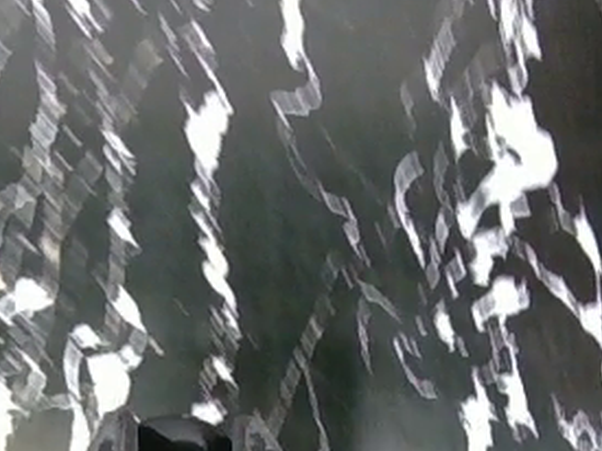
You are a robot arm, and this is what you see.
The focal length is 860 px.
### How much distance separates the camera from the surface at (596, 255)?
35.1 centimeters, roughly.

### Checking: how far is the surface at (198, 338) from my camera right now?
About 34.0 centimeters.

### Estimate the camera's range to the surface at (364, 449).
Its depth is about 33.1 centimeters.

